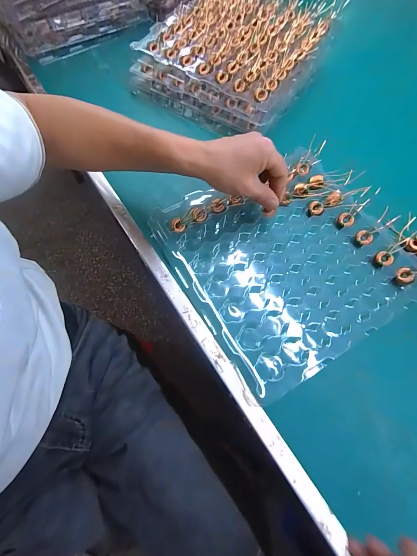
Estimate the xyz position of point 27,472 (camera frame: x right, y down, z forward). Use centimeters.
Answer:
(-21.8, 23.2, 32.7)

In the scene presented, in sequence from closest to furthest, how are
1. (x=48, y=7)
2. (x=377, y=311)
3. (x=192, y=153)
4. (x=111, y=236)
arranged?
(x=192, y=153) < (x=377, y=311) < (x=48, y=7) < (x=111, y=236)

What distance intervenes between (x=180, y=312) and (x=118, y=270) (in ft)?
2.78

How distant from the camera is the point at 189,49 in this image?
0.46m

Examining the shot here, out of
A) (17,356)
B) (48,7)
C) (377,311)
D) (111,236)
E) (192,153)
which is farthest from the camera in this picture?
(111,236)

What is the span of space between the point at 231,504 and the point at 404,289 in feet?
1.13

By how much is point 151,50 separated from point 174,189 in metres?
0.28

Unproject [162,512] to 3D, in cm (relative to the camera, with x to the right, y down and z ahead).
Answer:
(-5.6, 28.1, 33.4)

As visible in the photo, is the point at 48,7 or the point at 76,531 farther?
the point at 48,7

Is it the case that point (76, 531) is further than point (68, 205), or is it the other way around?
point (68, 205)

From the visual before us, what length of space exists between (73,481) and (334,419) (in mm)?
342

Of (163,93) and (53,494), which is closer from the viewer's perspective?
(53,494)

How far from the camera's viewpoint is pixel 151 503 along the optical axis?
0.34 meters

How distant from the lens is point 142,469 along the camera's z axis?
0.35 metres

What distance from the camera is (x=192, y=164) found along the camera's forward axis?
30.9 centimetres

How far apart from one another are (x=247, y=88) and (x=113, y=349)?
1.551 ft

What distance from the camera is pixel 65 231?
1179 mm

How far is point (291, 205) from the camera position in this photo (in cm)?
40.6

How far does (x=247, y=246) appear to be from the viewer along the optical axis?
384 mm

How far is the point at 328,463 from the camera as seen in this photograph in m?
0.29

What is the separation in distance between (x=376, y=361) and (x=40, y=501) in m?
0.46

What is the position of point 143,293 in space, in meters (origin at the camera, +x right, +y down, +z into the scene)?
(-0.264, 0.061, 1.086)

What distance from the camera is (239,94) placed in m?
0.43
